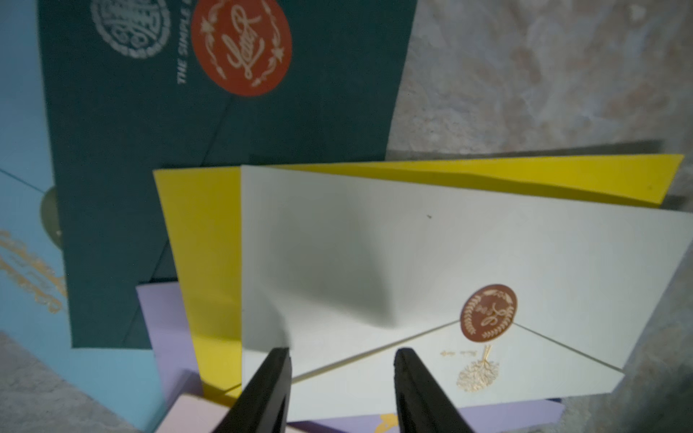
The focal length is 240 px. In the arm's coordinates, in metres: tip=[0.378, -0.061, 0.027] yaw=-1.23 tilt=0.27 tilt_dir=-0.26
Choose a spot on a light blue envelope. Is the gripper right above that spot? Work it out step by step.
Light blue envelope: pixel (116, 375)
Going straight down, the gripper lands at: (336, 325)
Gap right in the image ≈ -0.098 m
Gap up in the image ≈ -0.015 m
Image right, in the arm's axes = (cos(yaw), sin(yaw)) = (cos(-1.23), sin(-1.23)) = (0.334, -0.942)
Image up, in the arm's axes = (-sin(yaw), cos(yaw)) = (0.942, 0.334)
Move = gap right × image right + gap up × image up = -0.098 × (0.334, -0.942) + (-0.015) × (0.942, 0.334) = (-0.047, 0.087) m
New position = tip + move = (0.378, -0.061) + (-0.047, 0.087) = (0.331, 0.026) m
Length of the move = √((-0.047)² + 0.087²) = 0.099 m
Lined up (within 0.02 m)? 0.099 ≥ 0.02, so no
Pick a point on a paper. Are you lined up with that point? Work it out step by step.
Paper: pixel (160, 296)
Going straight down, the gripper lands at: (336, 325)
Gap right in the image ≈ -0.072 m
Gap up in the image ≈ 0.020 m
Image right, in the arm's axes = (cos(yaw), sin(yaw)) = (cos(-1.23), sin(-1.23)) = (0.334, -0.942)
Image up, in the arm's axes = (-sin(yaw), cos(yaw)) = (0.942, 0.334)
Move = gap right × image right + gap up × image up = -0.072 × (0.334, -0.942) + 0.020 × (0.942, 0.334) = (-0.005, 0.075) m
New position = tip + move = (0.378, -0.061) + (-0.005, 0.075) = (0.373, 0.014) m
Length of the move = √((-0.005)² + 0.075²) = 0.075 m
Lined up (within 0.02 m)? 0.075 ≥ 0.02, so no
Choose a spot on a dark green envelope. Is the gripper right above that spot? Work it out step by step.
Dark green envelope: pixel (131, 122)
Going straight down, the gripper lands at: (336, 325)
Gap right in the image ≈ -0.067 m
Gap up in the image ≈ 0.082 m
Image right, in the arm's axes = (cos(yaw), sin(yaw)) = (cos(-1.23), sin(-1.23)) = (0.334, -0.942)
Image up, in the arm's axes = (-sin(yaw), cos(yaw)) = (0.942, 0.334)
Move = gap right × image right + gap up × image up = -0.067 × (0.334, -0.942) + 0.082 × (0.942, 0.334) = (0.055, 0.091) m
New position = tip + move = (0.378, -0.061) + (0.055, 0.091) = (0.433, 0.030) m
Length of the move = √(0.055² + 0.091²) = 0.106 m
Lined up (within 0.02 m)? 0.106 ≥ 0.02, so no
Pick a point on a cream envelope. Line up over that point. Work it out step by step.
Cream envelope: pixel (369, 257)
Going straight down, the gripper lands at: (336, 325)
Gap right in the image ≈ 0.014 m
Gap up in the image ≈ 0.031 m
Image right, in the arm's axes = (cos(yaw), sin(yaw)) = (cos(-1.23), sin(-1.23)) = (0.334, -0.942)
Image up, in the arm's axes = (-sin(yaw), cos(yaw)) = (0.942, 0.334)
Move = gap right × image right + gap up × image up = 0.014 × (0.334, -0.942) + 0.031 × (0.942, 0.334) = (0.034, -0.003) m
New position = tip + move = (0.378, -0.061) + (0.034, -0.003) = (0.412, -0.064) m
Length of the move = √(0.034² + (-0.003)²) = 0.034 m
Lined up before moving (within 0.02 m)? 0.034 ≥ 0.02, so no
